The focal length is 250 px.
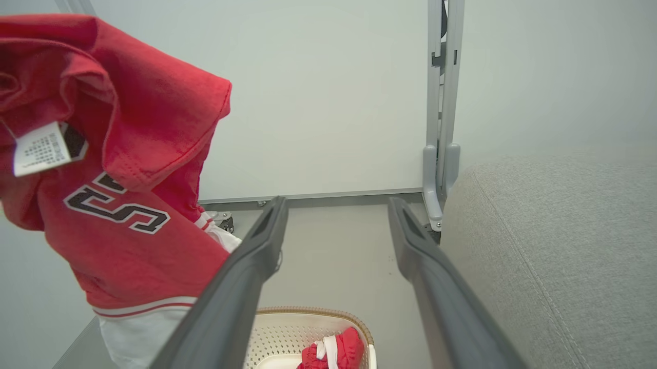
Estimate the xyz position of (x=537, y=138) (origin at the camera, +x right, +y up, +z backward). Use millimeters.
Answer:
(607, 130, -714)

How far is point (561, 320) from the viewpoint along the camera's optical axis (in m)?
0.233

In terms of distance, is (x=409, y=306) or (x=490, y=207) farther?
(x=409, y=306)

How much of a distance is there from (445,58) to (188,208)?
70.7cm

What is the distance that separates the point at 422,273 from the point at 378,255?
71.1 cm

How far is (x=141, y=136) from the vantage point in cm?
16.8

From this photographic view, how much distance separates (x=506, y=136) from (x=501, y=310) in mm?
608

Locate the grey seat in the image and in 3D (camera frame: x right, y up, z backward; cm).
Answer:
(564,246), at (27.0, -7.2, -27.9)

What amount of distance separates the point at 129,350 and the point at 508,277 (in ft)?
1.342

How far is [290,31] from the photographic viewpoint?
68.0 cm

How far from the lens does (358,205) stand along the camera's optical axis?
3.172 ft

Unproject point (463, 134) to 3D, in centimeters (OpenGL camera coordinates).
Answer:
(40.5, 14.6, -74.7)

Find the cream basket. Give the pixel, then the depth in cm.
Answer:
[313,320], 48.9 cm

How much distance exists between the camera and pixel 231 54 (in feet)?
2.416

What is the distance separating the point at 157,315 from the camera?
0.219 m

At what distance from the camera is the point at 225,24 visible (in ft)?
2.281

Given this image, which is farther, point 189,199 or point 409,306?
point 409,306

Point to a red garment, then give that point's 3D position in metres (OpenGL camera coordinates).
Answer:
(118, 169), at (-0.134, 0.009, -0.159)

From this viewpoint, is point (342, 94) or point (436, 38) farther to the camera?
point (342, 94)

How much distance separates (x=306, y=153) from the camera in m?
0.872
